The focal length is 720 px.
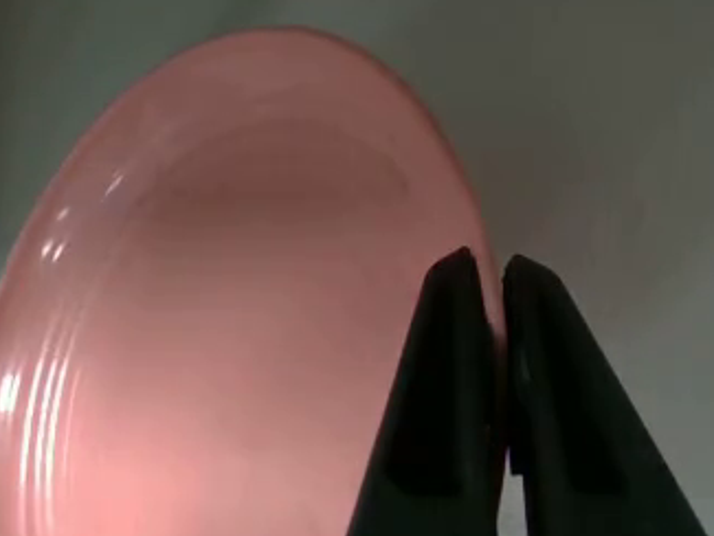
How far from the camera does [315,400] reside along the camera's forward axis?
0.159 meters

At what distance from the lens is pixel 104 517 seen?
18.0cm

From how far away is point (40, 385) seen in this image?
7.62 inches

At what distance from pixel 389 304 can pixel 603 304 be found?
7.3 cm

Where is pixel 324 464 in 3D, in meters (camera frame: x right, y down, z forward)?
(-0.007, 0.043, 0.156)

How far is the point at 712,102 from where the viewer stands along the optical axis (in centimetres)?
19.5

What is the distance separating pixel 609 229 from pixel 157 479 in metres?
0.135

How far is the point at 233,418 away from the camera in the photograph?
170 millimetres

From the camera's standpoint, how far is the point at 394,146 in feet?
0.462

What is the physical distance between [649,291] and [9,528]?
0.173 meters

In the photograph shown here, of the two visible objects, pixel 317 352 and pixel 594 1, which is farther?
pixel 594 1

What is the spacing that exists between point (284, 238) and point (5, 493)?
98mm

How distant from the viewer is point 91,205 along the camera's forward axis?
0.194m

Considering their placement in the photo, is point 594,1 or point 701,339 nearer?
point 701,339

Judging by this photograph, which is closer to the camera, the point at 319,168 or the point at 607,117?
the point at 319,168

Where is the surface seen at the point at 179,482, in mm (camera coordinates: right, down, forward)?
(-41, 51, 174)

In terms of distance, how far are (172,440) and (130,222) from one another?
56mm

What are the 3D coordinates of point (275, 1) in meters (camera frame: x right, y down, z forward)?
(-0.032, -0.109, 0.305)

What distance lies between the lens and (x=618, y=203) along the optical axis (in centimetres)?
19.8

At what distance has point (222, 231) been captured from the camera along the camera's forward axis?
0.175 metres

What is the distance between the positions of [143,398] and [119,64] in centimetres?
20.2
